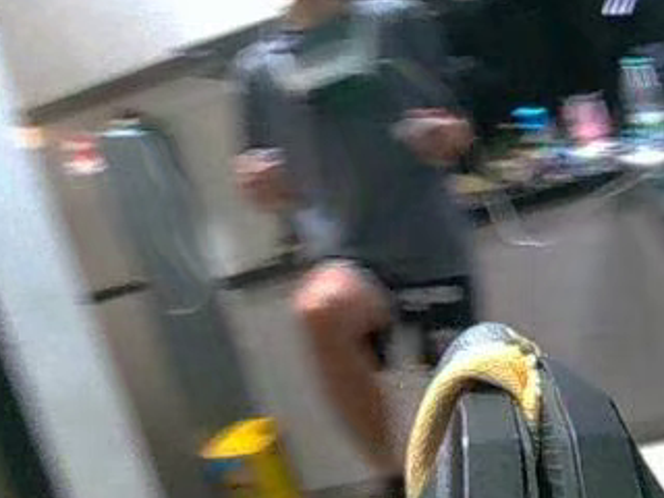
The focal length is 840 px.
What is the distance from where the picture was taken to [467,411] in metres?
0.09

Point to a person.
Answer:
(353, 187)

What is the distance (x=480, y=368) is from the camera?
0.319 feet

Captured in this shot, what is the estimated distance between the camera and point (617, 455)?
0.08 meters

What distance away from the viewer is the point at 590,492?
0.07 m

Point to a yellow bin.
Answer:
[252, 465]

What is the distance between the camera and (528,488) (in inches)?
3.07
